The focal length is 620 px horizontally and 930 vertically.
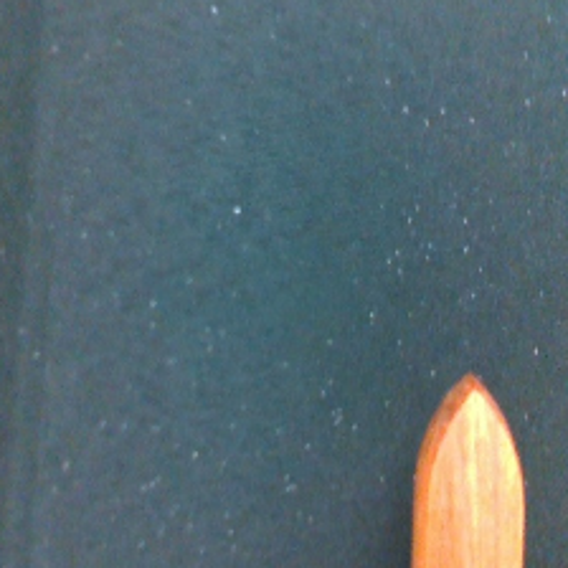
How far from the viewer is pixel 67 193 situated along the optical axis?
0.415ft

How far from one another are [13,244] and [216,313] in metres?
0.042

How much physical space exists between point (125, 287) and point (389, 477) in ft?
0.193

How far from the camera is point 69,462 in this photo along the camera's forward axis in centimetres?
12.5

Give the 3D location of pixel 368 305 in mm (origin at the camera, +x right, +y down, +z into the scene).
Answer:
(15, 3, 126)

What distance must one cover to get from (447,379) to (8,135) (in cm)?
9.4

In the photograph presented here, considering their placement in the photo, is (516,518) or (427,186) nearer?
(516,518)

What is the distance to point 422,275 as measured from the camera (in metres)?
0.126

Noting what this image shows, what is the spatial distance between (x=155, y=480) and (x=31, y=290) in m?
0.036

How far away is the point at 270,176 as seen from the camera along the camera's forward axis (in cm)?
12.7

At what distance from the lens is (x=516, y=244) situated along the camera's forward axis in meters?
0.126

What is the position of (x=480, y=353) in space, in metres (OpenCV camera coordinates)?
(0.037, 0.009, 0.125)

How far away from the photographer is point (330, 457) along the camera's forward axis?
12.5 cm

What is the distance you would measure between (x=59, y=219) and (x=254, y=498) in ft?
0.178

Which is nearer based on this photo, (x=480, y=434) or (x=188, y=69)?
(x=480, y=434)

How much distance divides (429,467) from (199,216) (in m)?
0.056

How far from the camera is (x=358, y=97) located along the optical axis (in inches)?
4.99

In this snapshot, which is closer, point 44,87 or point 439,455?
point 439,455

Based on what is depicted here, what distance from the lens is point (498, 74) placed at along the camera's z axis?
127 mm

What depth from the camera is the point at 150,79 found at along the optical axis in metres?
0.127

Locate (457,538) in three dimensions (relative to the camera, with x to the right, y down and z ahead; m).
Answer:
(0.027, 0.028, 0.102)
